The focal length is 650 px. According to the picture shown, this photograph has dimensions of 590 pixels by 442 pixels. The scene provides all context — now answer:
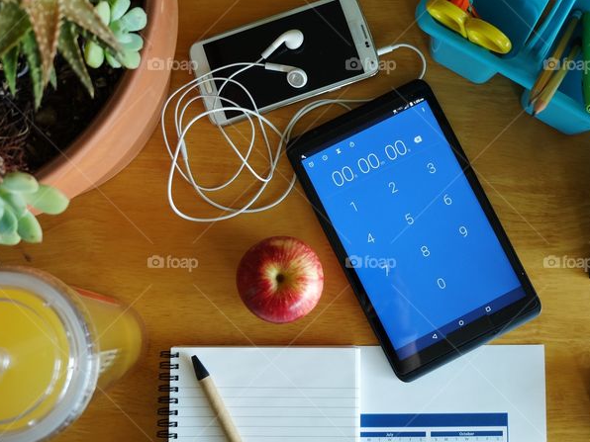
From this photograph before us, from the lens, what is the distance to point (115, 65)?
0.55 m

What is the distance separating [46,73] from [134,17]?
128 mm

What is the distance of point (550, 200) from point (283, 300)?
332mm

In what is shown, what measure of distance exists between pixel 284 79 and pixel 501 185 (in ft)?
0.92

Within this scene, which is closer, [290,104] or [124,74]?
[124,74]

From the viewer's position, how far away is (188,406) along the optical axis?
2.41 feet

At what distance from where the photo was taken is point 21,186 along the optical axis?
0.49 meters

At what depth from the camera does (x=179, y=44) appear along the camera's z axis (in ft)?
2.54

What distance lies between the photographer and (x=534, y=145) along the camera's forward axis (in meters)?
0.75

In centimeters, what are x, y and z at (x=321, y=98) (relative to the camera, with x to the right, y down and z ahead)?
(3, -14, 77)

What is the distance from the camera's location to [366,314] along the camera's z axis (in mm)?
726

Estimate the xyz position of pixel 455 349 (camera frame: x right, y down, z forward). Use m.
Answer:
(0.18, 0.14, 0.72)

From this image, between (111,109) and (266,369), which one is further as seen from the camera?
(266,369)

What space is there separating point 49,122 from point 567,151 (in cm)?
56

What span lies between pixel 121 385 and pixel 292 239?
0.83ft

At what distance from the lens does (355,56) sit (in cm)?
76

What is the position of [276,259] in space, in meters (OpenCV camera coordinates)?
(-0.02, 0.04, 0.71)

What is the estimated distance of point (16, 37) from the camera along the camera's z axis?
1.55ft

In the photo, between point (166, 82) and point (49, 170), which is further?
point (166, 82)

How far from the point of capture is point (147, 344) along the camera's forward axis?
753 millimetres

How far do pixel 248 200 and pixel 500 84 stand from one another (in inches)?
12.8
